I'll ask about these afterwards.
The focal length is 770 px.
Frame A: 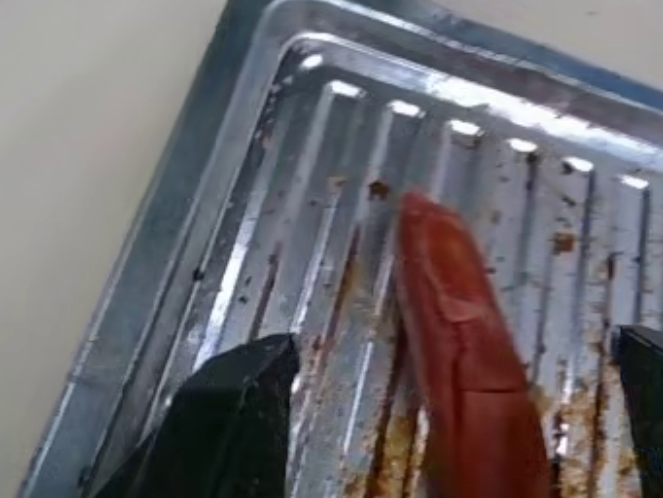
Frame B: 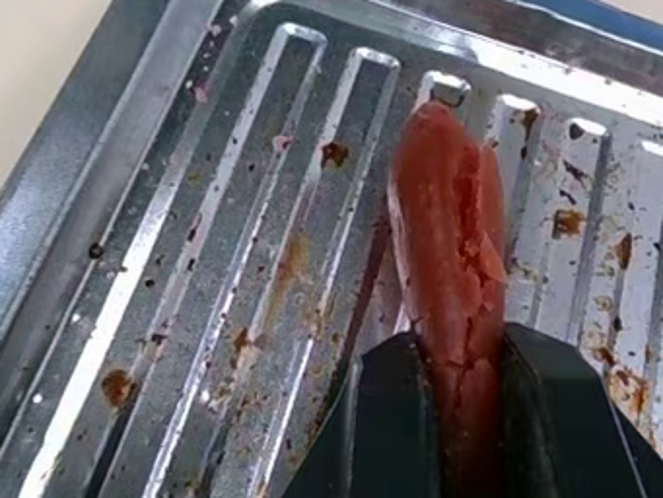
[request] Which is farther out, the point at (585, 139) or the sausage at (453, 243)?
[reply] the point at (585, 139)
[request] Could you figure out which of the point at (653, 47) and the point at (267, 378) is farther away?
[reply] the point at (653, 47)
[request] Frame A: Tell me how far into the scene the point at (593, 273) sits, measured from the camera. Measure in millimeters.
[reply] 148 mm
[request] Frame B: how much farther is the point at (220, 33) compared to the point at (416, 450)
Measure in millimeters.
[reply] 61 mm
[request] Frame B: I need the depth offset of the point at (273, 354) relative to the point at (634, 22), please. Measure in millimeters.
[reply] -29 mm
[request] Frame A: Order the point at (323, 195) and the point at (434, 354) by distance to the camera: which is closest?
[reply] the point at (434, 354)
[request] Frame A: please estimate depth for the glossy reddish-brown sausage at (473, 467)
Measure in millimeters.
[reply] 116 mm
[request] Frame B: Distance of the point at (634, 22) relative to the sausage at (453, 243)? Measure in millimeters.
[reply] 64 mm
